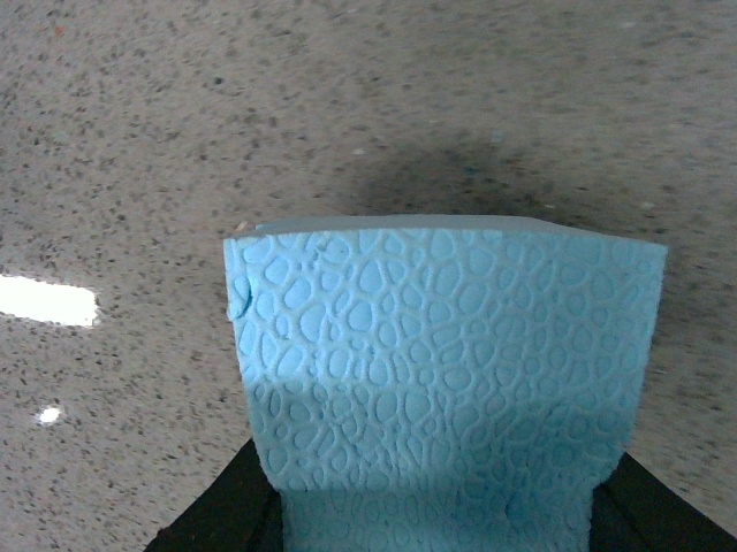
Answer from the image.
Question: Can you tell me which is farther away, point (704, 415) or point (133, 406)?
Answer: Point (133, 406)

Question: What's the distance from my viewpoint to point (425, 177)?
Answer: 5.7 inches

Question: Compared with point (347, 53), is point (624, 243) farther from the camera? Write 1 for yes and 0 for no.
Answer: 0

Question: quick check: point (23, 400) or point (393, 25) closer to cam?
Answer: Point (393, 25)

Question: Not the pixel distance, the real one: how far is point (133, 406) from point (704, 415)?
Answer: 7.7 inches

